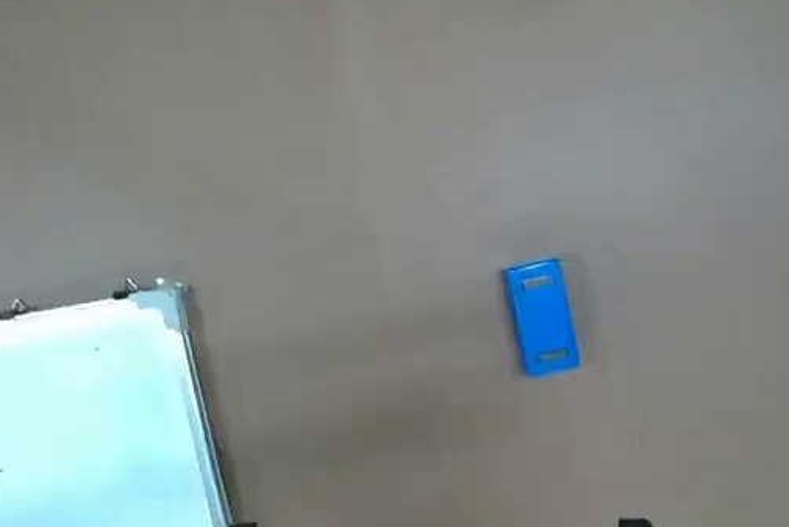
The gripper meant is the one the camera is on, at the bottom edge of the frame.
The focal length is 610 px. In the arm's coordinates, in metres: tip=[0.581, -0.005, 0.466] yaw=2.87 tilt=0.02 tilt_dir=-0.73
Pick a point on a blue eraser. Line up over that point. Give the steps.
Blue eraser: pixel (536, 290)
Where the gripper would land: (480, 318)
Error right in the picture ~ 0.054 m
Error up in the picture ~ 0.031 m
Picture right, in the arm's axes = (cos(yaw), sin(yaw)) = (cos(2.87), sin(2.87)) = (-0.963, 0.268)
Picture up, in the arm's axes = (-sin(yaw), cos(yaw)) = (-0.268, -0.963)
Move = error right * picture right + error up * picture up = 0.054 * (-0.963, 0.268) + 0.031 * (-0.268, -0.963) = (-0.060, -0.015) m
Target = tip + move = (0.581, -0.005) + (-0.060, -0.015) = (0.521, -0.020) m
Length of the move = sqrt((-0.060)**2 + (-0.015)**2) = 0.062 m
Lined up to begin with (within 0.02 m)? 0.062 >= 0.02, so no
